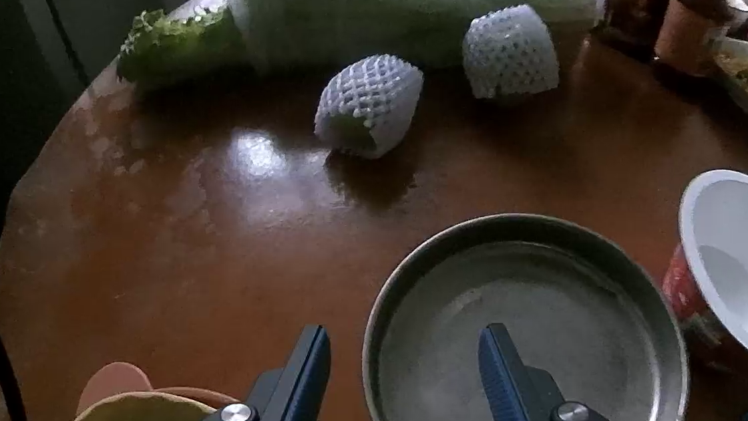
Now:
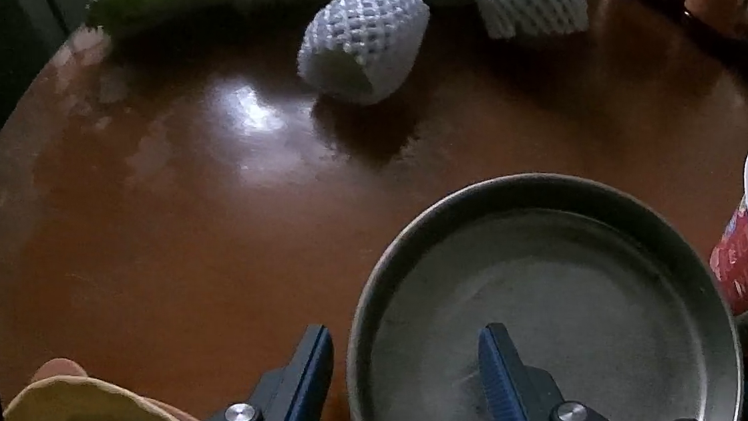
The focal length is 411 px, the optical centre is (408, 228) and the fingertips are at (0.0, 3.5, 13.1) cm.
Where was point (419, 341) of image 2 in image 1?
[416, 347]
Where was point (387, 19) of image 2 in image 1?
[388, 87]
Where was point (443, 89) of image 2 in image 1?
[435, 143]
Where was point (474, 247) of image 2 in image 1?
[461, 272]
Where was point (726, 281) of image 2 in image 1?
[673, 294]
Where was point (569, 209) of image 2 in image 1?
[538, 241]
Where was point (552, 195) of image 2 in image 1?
[523, 230]
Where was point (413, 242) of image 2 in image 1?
[412, 269]
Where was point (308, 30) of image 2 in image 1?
[323, 96]
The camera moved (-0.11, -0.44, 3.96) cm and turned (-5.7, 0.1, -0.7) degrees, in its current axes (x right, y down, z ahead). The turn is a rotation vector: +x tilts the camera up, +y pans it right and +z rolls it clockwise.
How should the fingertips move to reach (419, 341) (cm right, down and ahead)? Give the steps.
In image 1: (416, 347)
Lens distortion: small
Corrected for the turn = (416, 347) rotated by (5.7, -0.1, 0.7) degrees = (414, 304)
Parallax in y = 304 - 341 = -37 px
Pixels from centre = 304 - 228 = 76 px
Depth = (focal length * move down - pixels from centre * move ahead) / parallax = (411 * (-0.44) - 76 * 3.96) / (-37) = (-180.84 - 300.96) / (-37) = -481.8 / (-37) = 13.0 cm
Right of the camera = (x - centre x) * depth / focal length = (419 - 408) * 13.0 / 411 = 0.3 cm
Down from the camera = (y - centre y) * depth / focal length = (341 - 228) * 13.0 / 411 = 3.6 cm
From the fingertips = (right, down, depth) - fingertips = (0.3, 3.6, 13.0) - (0.0, 3.5, 13.1) = (0.3, 0.1, -0.1) cm
Between the fingers? yes
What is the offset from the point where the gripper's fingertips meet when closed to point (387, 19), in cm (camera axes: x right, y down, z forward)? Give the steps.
In image 1: (388, 87)
Lens distortion: too large to triangulate
Estimated depth ~ 16.6 cm
Right of the camera ~ -0.9 cm
Down from the camera ~ -9.3 cm
From the fingertips = (right, down, depth) - fingertips = (-0.9, -9.3, 16.6) - (0.0, 3.5, 13.1) = (-0.9, -12.8, 3.5) cm
Between the fingers? no
